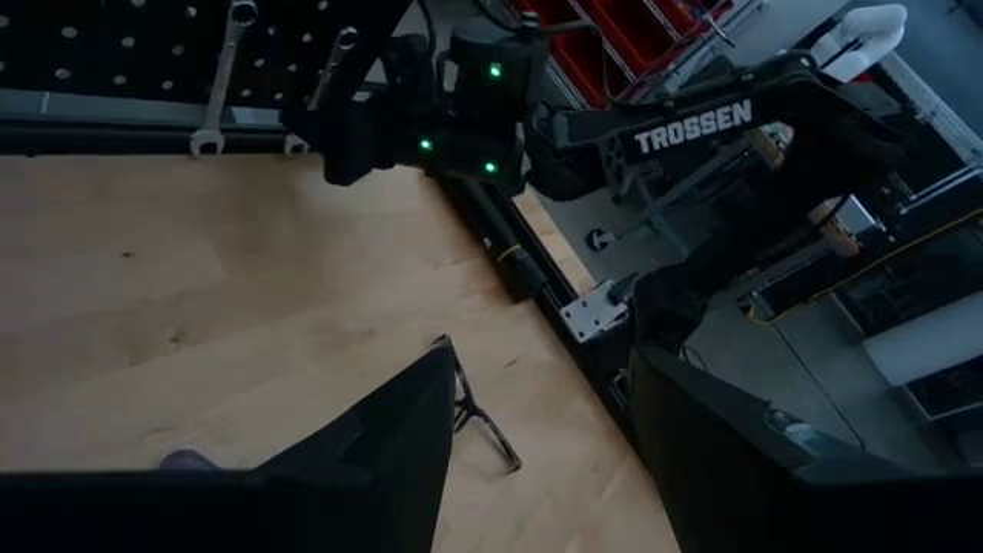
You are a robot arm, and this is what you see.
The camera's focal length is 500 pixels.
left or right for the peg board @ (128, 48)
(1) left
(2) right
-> 1
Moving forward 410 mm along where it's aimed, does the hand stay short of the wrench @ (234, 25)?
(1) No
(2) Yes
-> 1
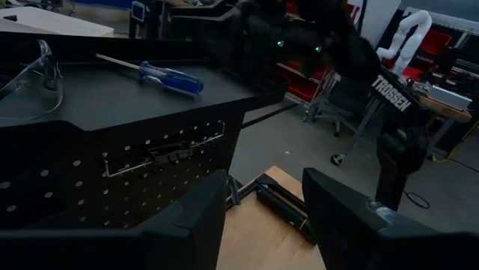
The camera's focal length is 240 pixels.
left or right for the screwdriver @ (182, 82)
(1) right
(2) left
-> 2
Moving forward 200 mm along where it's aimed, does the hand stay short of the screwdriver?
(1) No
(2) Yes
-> 2
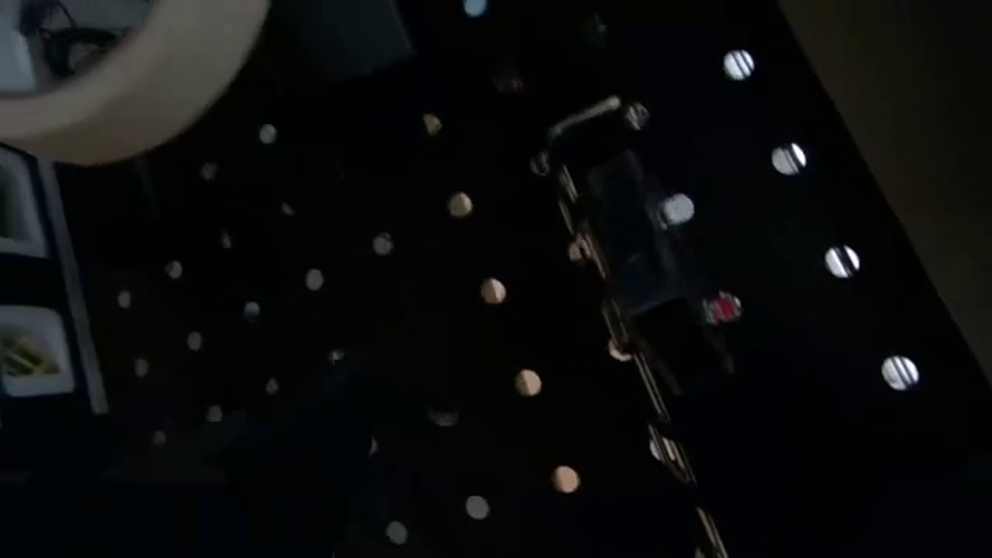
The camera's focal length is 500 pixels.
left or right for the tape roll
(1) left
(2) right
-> 1
